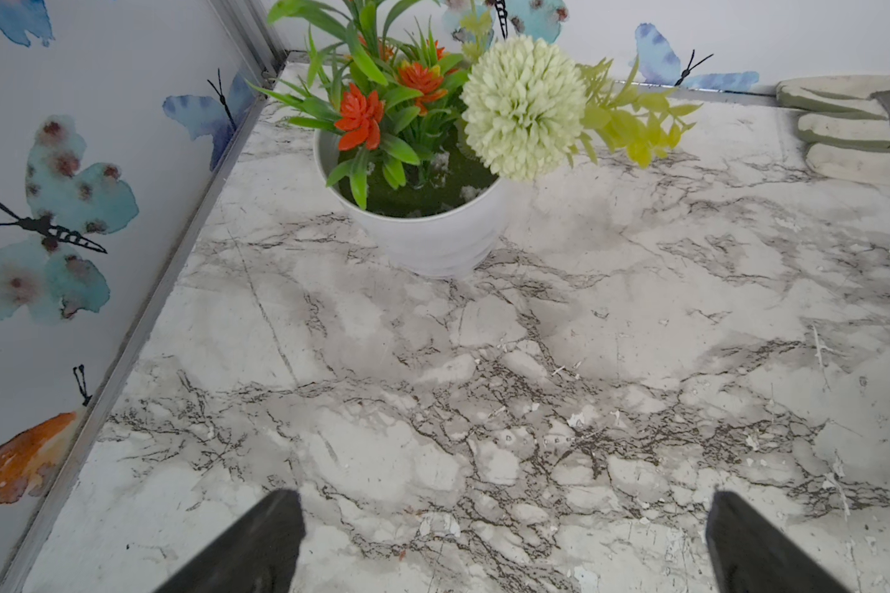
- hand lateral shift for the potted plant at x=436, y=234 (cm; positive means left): 3.5
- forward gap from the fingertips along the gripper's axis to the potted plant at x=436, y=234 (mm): 167
